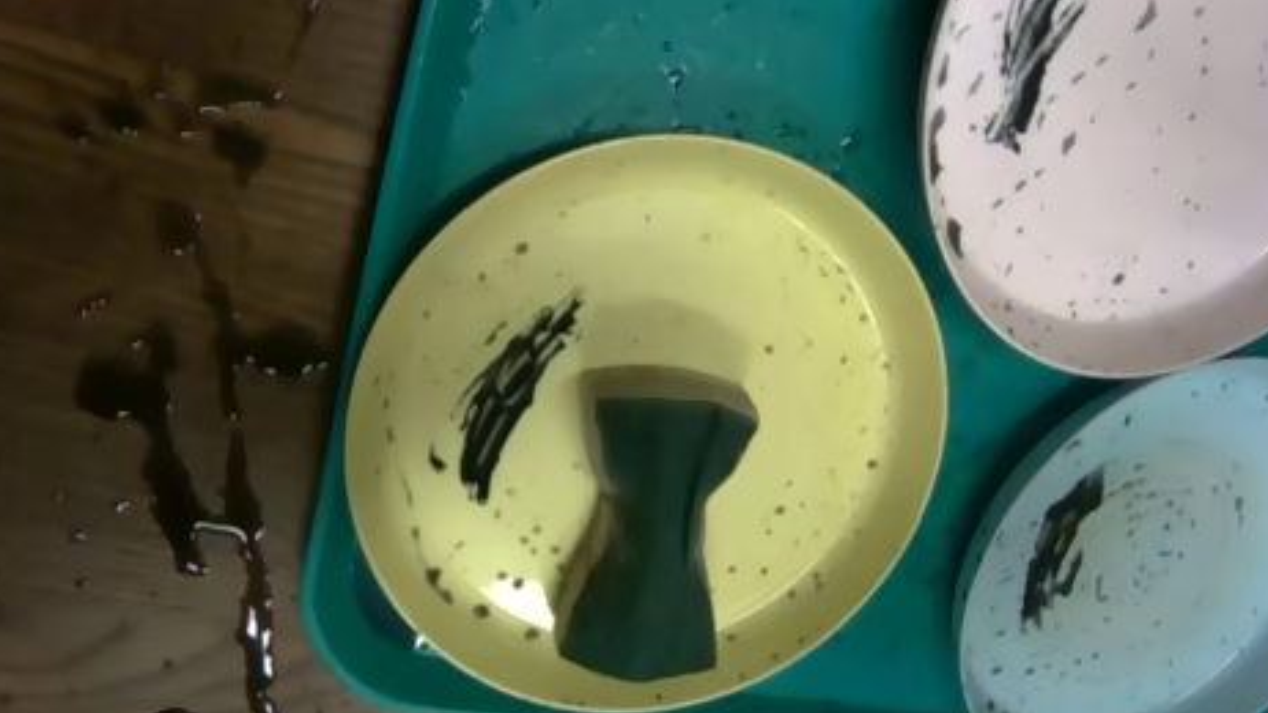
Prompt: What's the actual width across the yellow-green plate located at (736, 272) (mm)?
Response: 186 mm

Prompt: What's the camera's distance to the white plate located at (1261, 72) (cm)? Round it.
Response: 28 cm

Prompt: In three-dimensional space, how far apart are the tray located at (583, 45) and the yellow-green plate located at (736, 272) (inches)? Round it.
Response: 3 in

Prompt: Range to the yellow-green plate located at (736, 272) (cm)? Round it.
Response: 27 cm

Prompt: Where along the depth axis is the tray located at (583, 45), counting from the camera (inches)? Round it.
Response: 10 in

